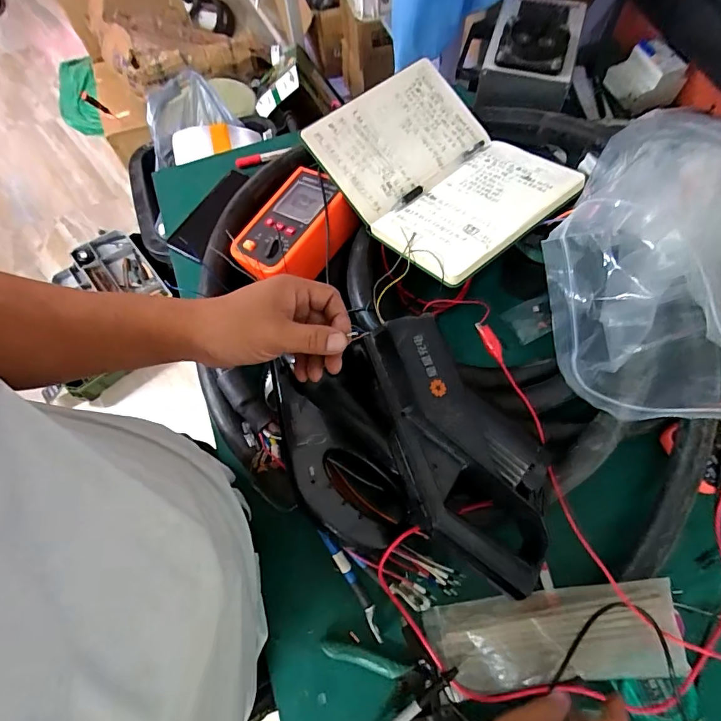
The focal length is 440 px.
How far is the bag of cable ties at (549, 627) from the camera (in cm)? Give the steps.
Opposite edges: (435, 650), (677, 627)
Actual span: about 22.3 cm
Span in the image = sqrt((677 - 435)^2 + (650 - 627)^2) = 243 px
Depth = focal length * actual span / span in the image = 440 * 22.3 / 243 = 40.4 cm
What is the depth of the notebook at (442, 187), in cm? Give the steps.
Opposite edges: (381, 82), (507, 248)
Actual span: about 25.2 cm
Span in the image = sqrt((507 - 381)^2 + (248 - 82)^2) = 208 px
Depth = focal length * actual span / span in the image = 440 * 25.2 / 208 = 53.3 cm
